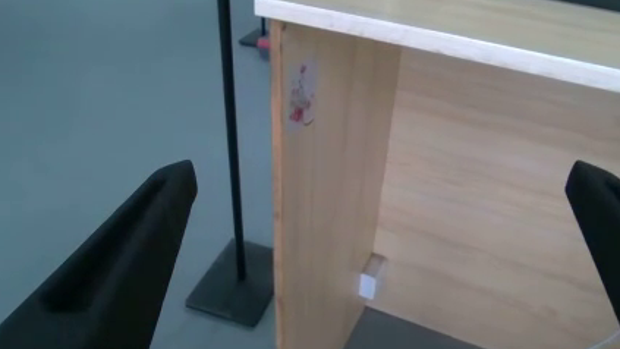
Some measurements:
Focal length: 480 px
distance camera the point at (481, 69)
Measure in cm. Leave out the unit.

82

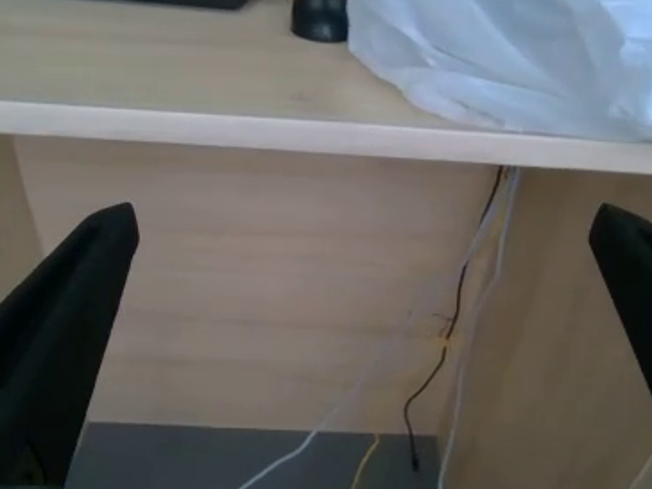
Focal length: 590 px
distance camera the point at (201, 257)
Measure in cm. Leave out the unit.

91

